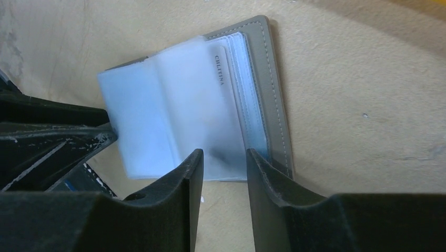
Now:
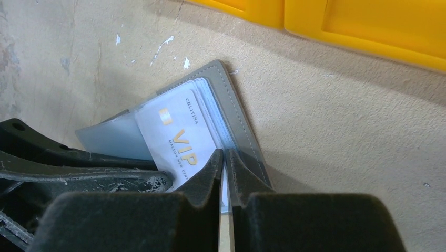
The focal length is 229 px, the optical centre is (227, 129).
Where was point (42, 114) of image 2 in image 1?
[36, 43]
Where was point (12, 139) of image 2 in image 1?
out of view
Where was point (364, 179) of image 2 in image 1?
[312, 109]
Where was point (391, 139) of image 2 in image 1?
[340, 68]
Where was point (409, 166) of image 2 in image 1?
[353, 96]
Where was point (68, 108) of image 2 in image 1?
[59, 36]
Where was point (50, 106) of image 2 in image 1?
[43, 34]
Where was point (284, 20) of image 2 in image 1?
out of view
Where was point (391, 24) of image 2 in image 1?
out of view
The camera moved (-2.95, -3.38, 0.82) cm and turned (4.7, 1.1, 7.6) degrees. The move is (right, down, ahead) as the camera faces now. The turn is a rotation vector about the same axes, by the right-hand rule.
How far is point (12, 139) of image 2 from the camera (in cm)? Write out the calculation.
Match in image 1: out of view, so can't triangulate
Estimated depth ≈ 15.2 cm
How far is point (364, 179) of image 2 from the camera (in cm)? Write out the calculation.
Match in image 1: (312, 109)
Lens distortion: small
Corrected for the turn = (312, 109) rotated by (-4.7, -1.1, -7.6) degrees = (304, 117)
Disparity in y = 117 - 179 = -62 px
Pixels from centre = 117 - 129 = -12 px
Depth = (focal length × move down - pixels from centre × move ahead) / disparity = (229 × (-3.38) - (-12) × 0.82) / (-62) = (-774.02 - (-9.84)) / (-62) = -764.18 / (-62) = 12.3 cm
